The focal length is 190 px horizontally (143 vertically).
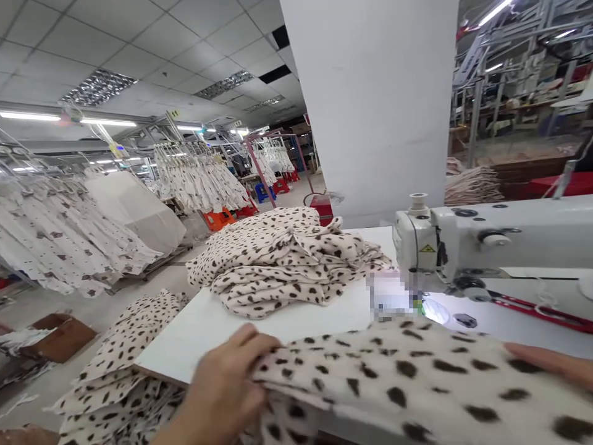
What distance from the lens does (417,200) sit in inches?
9.69

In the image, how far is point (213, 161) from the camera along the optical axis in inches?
89.74

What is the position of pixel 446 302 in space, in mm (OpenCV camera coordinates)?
(236, 169, 350)

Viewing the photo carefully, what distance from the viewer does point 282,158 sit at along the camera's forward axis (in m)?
4.681

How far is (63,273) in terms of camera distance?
1025 millimetres

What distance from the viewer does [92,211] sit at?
3.797ft

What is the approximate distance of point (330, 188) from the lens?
113.7cm

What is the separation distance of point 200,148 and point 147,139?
1.568 metres

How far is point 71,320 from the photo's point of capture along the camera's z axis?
3.963ft

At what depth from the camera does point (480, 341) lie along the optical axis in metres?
0.176

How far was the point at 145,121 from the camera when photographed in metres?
2.148

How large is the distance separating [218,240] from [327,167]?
77.8cm

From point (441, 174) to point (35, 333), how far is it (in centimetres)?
304.4

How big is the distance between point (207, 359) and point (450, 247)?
0.912 feet

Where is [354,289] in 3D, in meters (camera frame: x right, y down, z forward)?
(0.109, 0.173, 0.403)

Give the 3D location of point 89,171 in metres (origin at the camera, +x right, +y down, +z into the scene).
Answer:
(-2.872, -0.949, 2.295)

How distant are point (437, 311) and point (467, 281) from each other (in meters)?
0.137
